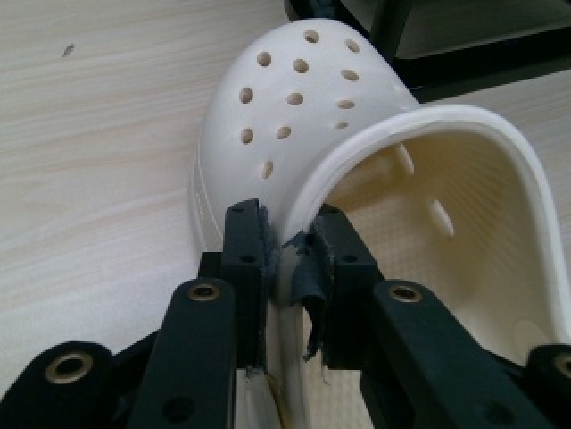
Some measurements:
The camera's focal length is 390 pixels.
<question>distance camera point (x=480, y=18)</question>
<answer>It's 32.1 cm away.</answer>
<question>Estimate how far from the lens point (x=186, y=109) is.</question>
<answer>Roughly 24.1 cm.</answer>
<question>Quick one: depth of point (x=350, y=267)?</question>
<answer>It's about 7.9 cm away.</answer>
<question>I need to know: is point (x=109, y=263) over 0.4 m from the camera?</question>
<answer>no</answer>
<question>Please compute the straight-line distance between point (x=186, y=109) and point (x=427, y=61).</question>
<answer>Straight line: 16.1 cm.</answer>
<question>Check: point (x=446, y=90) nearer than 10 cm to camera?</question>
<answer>no</answer>
